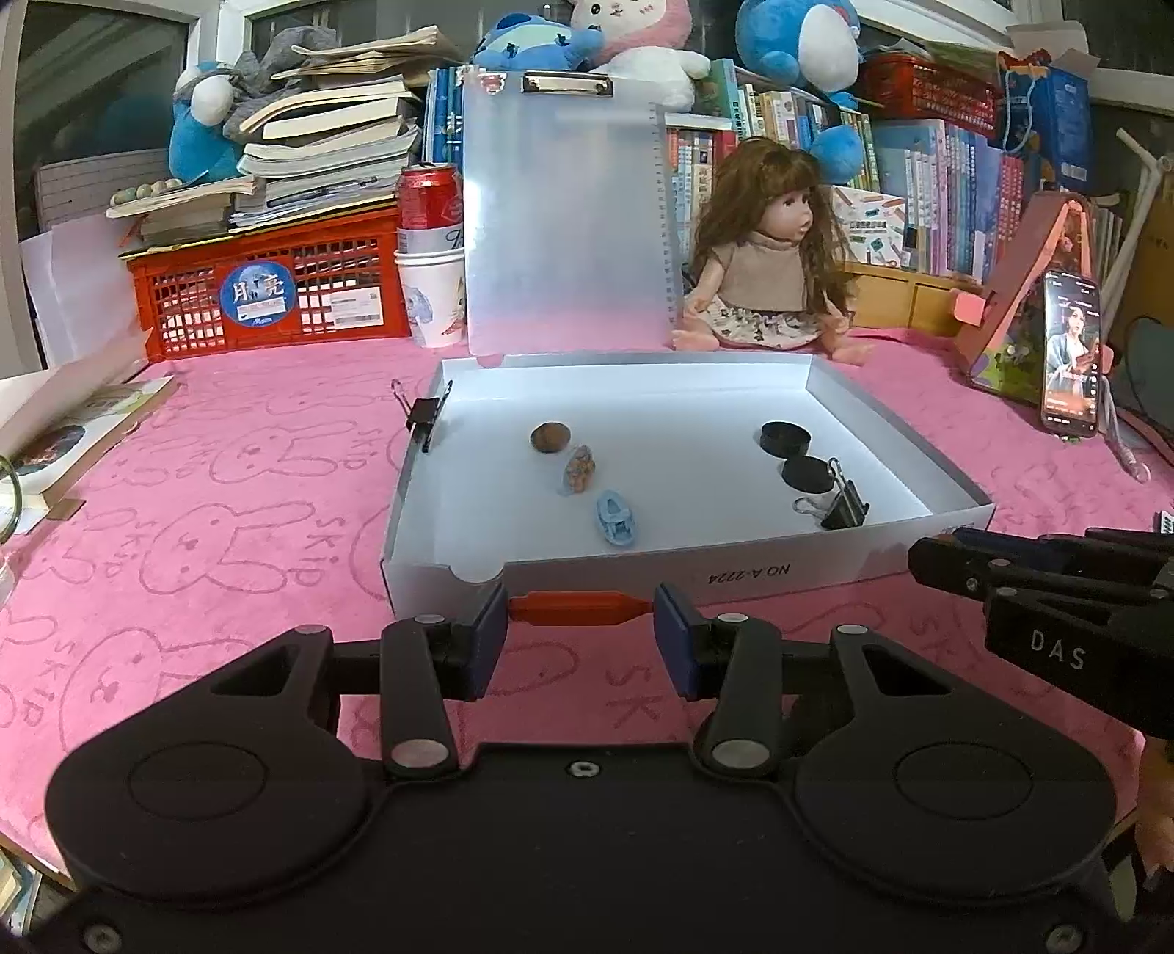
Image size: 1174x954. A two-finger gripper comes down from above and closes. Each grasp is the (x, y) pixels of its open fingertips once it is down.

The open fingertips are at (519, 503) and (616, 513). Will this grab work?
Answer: No

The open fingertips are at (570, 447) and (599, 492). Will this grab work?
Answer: No

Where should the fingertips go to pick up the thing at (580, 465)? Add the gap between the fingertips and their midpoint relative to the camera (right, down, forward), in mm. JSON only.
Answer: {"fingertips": [[555, 467], [608, 481]], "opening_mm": 32, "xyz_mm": [-1, 7, 310]}

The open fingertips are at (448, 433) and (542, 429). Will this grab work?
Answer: No

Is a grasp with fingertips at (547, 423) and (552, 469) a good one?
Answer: Yes

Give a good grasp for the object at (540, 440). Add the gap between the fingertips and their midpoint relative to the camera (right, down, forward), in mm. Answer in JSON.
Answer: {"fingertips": [[501, 443], [599, 445]], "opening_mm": 60, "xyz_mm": [-21, -11, 338]}

